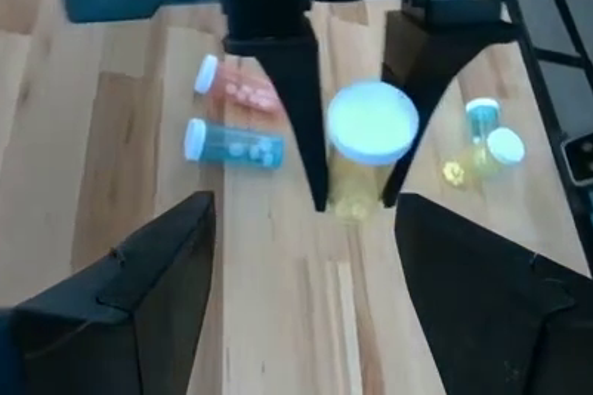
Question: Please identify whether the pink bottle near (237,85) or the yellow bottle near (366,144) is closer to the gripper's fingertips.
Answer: yellow bottle

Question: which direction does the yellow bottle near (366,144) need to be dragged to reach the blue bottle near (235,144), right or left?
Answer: left

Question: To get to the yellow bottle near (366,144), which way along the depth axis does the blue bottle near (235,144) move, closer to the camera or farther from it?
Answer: closer

